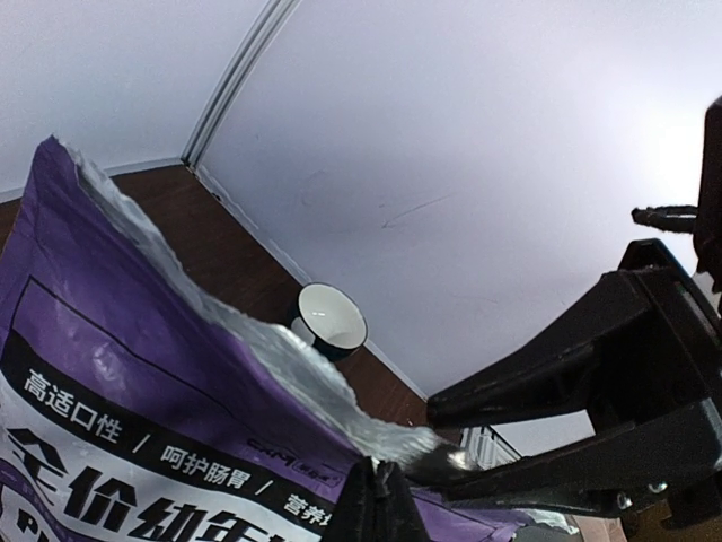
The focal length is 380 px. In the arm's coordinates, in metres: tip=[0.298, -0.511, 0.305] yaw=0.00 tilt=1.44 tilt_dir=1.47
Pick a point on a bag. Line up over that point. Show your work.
Bag: at (166, 417)
Spot straight below the gripper: (268, 535)
Gap right in the image ≈ -0.056 m
Gap up in the image ≈ 0.015 m
Image right, in the arm's axes = (cos(yaw), sin(yaw)) = (cos(0.00), sin(0.00)) = (1.000, 0.000)
Image up, in the arm's axes = (-sin(yaw), cos(yaw)) = (0.000, 1.000)
Move = gap right × image right + gap up × image up = -0.056 × (1.000, 0.000) + 0.015 × (0.000, 1.000) = (-0.056, 0.015) m
New position = tip + move = (0.298, -0.511) + (-0.056, 0.015) = (0.242, -0.496) m
Distance to move = √((-0.056)² + 0.015²) = 0.058 m
Lined up before the move (within 0.02 m)? 0.058 ≥ 0.02, so no
